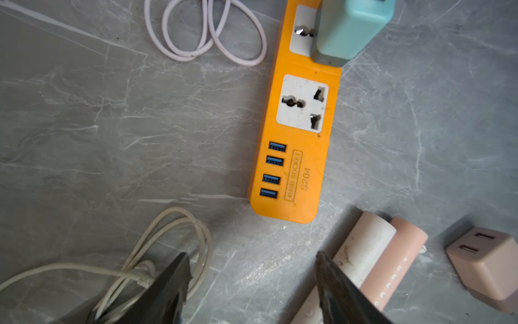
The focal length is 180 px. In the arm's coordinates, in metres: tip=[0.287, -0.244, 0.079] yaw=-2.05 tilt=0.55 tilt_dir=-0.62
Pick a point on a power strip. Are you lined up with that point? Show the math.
Power strip: at (297, 174)
Where the gripper would land: (247, 228)
Error right in the image ≈ 0.033 m
Error up in the image ≈ 0.042 m
Image right, in the arm's axes = (cos(yaw), sin(yaw)) = (cos(-2.05), sin(-2.05)) = (-0.461, -0.887)
Image up, in the arm's axes = (-sin(yaw), cos(yaw)) = (0.887, -0.461)
Move = error right × image right + error up × image up = 0.033 × (-0.461, -0.887) + 0.042 × (0.887, -0.461) = (0.022, -0.049) m
Goal = tip + move = (0.287, -0.244) + (0.022, -0.049) = (0.309, -0.293) m
Distance to move = √(0.022² + (-0.049)²) = 0.054 m
Lined up (within 0.02 m)? 0.054 ≥ 0.02, so no
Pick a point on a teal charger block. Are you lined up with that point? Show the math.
Teal charger block: at (350, 27)
Where the gripper would land: (247, 228)
Error right in the image ≈ 0.051 m
Error up in the image ≈ 0.113 m
Image right, in the arm's axes = (cos(yaw), sin(yaw)) = (cos(-2.05), sin(-2.05)) = (-0.461, -0.887)
Image up, in the arm's axes = (-sin(yaw), cos(yaw)) = (0.887, -0.461)
Move = error right × image right + error up × image up = 0.051 × (-0.461, -0.887) + 0.113 × (0.887, -0.461) = (0.077, -0.097) m
Goal = tip + move = (0.287, -0.244) + (0.077, -0.097) = (0.364, -0.341) m
Distance to move = √(0.077² + (-0.097)²) = 0.124 m
Lined up (within 0.02 m)? 0.124 ≥ 0.02, so no
